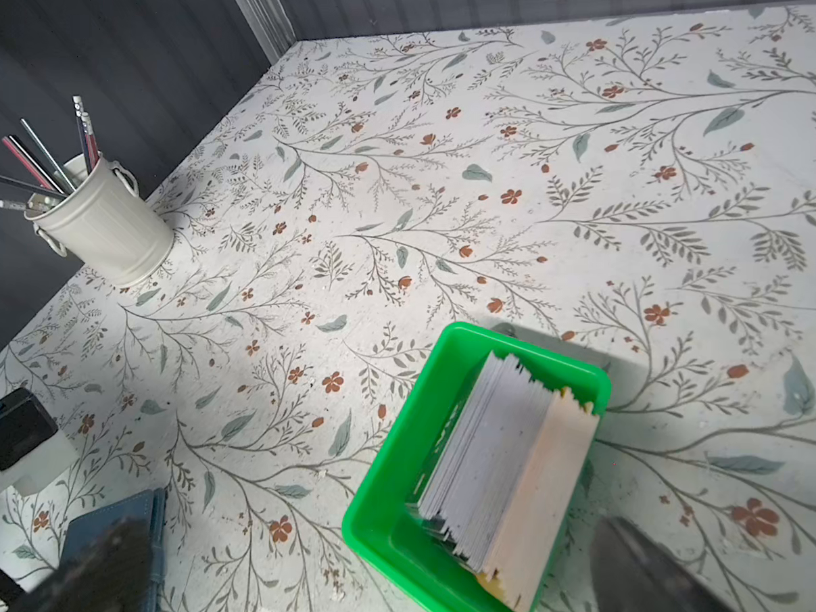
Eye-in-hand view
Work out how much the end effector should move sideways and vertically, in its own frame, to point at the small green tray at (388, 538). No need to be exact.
11 millimetres to the right and 139 millimetres down
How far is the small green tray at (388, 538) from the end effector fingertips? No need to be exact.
roughly 171 millimetres
